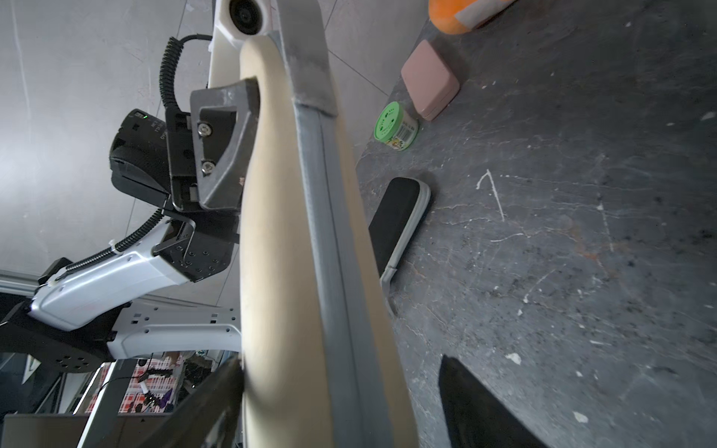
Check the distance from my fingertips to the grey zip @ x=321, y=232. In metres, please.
Around 0.051 m, I'd say.
